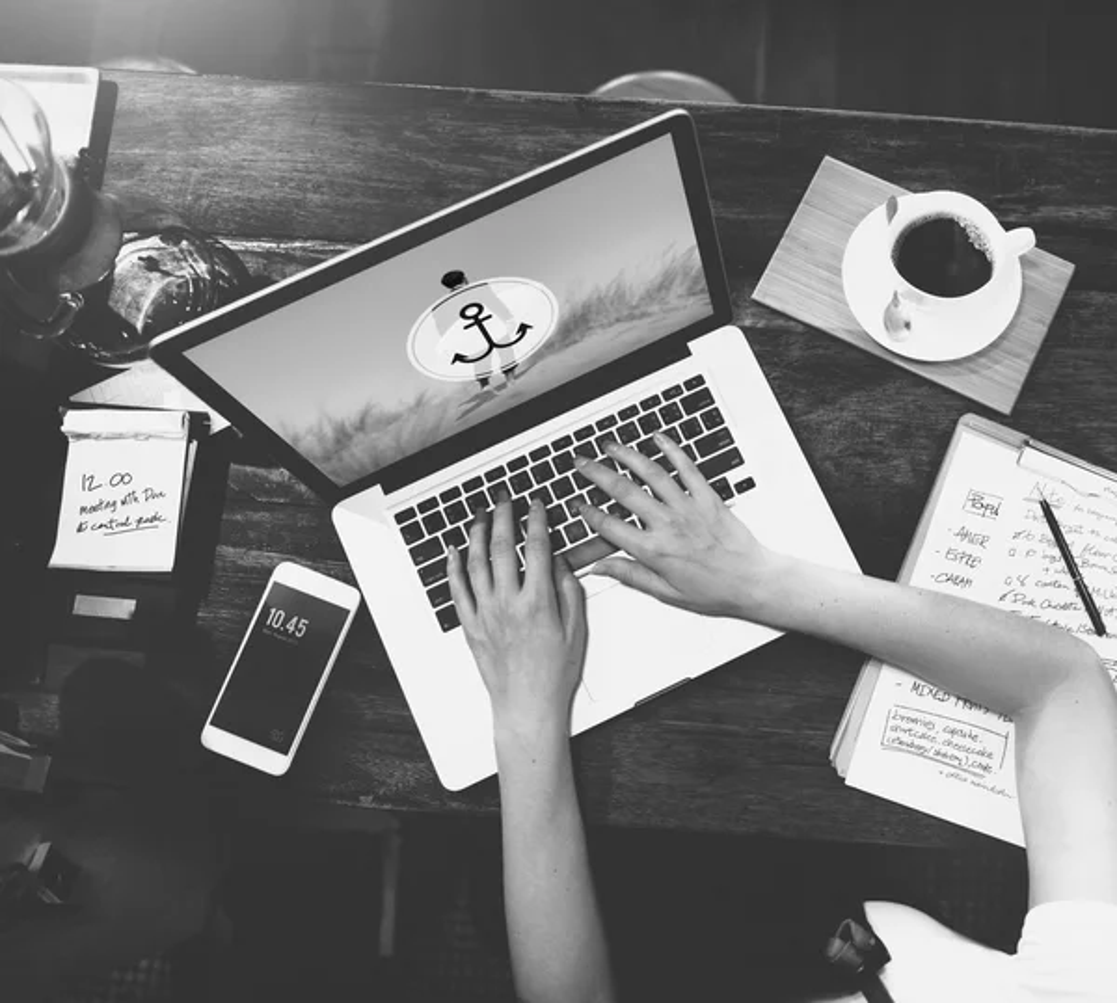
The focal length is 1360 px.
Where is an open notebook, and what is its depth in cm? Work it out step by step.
Position in the image: (123, 490)
Edge pixels: (103, 570), (142, 412)
Apparent size = sqrt((142 - 103)^2 + (570 - 412)^2) = 163 px
True size ≈ 12.2 cm
Depth = focal length * true size / apparent size = 1360 * 12.2 / 163 = 101.8 cm
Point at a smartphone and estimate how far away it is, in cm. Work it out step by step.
Position in the image: (280, 668)
Edge pixels: (239, 762), (322, 575)
Apparent size = sqrt((322 - 239)^2 + (762 - 575)^2) = 205 px
True size ≈ 15.5 cm
Depth = focal length * true size / apparent size = 1360 * 15.5 / 205 = 102.8 cm
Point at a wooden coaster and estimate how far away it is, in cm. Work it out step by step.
Position in the image: (831, 313)
Edge pixels: (786, 235), (1036, 354)
Apparent size = sqrt((1036 - 786)^2 + (354 - 235)^2) = 277 px
True size ≈ 21.5 cm
Depth = focal length * true size / apparent size = 1360 * 21.5 / 277 = 105.6 cm
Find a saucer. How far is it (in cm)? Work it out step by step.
Position in the image: (929, 330)
Edge pixels: (842, 267), (993, 341)
Apparent size = sqrt((993 - 842)^2 + (341 - 267)^2) = 168 px
True size ≈ 12.8 cm
Depth = focal length * true size / apparent size = 1360 * 12.8 / 168 = 103.6 cm
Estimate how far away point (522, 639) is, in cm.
100.2
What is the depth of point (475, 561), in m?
1.024
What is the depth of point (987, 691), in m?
0.988
